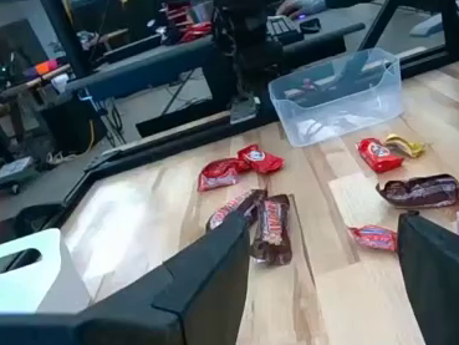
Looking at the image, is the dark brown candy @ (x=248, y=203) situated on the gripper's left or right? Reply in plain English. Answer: Left for the dark brown candy @ (x=248, y=203).
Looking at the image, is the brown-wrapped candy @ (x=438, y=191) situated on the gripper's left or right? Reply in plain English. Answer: Right for the brown-wrapped candy @ (x=438, y=191).
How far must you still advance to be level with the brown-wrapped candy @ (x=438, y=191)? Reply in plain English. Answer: 24.6 cm more.
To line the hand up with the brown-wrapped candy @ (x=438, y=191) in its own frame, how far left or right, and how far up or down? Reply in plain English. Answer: Shift 12.8 cm to the right and 10.0 cm down.
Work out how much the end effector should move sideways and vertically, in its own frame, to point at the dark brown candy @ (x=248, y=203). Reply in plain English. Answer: The sideways and vertical offset from the gripper's axis to the dark brown candy @ (x=248, y=203) is 5.7 cm to the left and 14.7 cm down.
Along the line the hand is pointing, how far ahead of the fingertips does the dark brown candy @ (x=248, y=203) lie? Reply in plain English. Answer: It's 31.5 cm.
